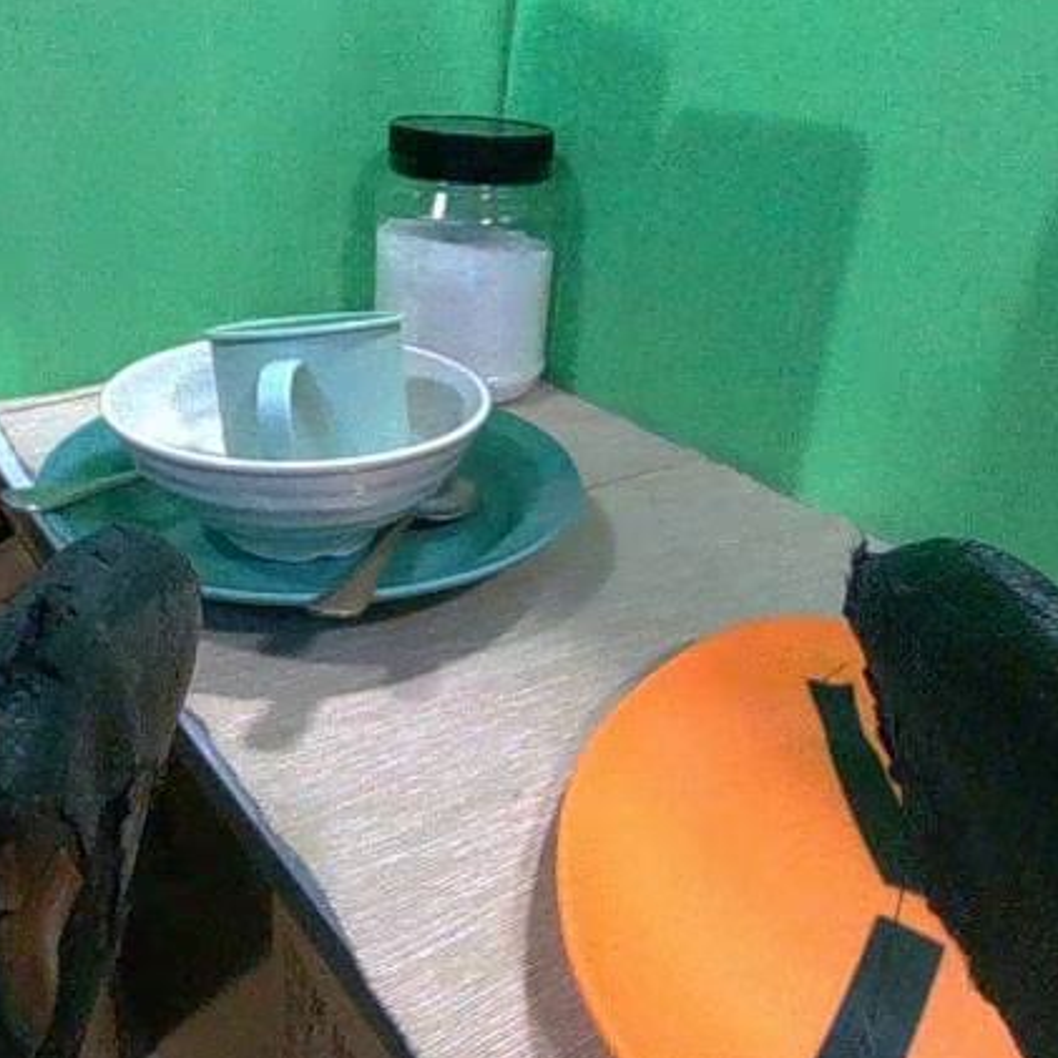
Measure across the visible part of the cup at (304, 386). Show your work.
Real size ≈ 7.2 cm
Edge pixels: (217, 395), (402, 378)
Size in pixels = √((402 − 217)² + (395 − 378)²) = 186 px
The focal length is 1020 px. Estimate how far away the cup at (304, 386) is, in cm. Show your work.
Distance = focal length × real size / size in pixels = 1020 × 7.2 / 186 = 39.5 cm
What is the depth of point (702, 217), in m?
0.540
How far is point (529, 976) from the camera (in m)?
0.251
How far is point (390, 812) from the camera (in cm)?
30.0
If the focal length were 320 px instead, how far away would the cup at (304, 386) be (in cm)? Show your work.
Distance = focal length × real size / size in pixels = 320 × 7.2 / 186 = 12.4 cm
